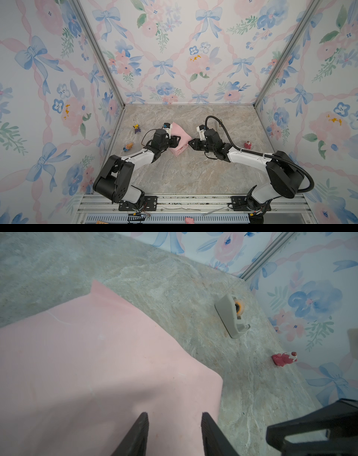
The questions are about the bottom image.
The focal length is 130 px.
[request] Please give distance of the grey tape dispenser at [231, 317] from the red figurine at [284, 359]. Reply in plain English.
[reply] Roughly 238 mm.
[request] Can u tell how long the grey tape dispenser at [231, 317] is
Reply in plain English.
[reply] Probably 118 mm.
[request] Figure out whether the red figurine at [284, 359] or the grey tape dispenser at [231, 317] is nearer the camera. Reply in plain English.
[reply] The grey tape dispenser is the nearer one.
